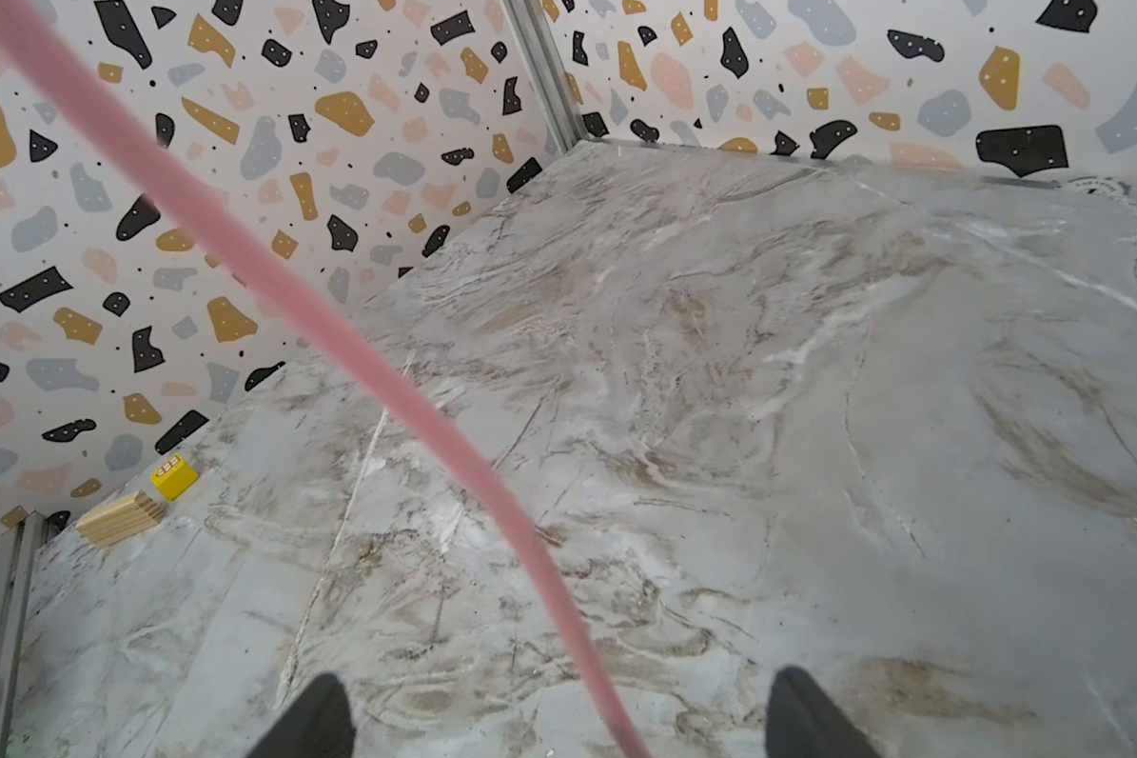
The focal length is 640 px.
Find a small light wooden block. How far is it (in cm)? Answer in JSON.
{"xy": [119, 519], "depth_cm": 53.6}
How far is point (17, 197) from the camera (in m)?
0.59
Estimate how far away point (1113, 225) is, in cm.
37.2
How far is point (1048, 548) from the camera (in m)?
0.26
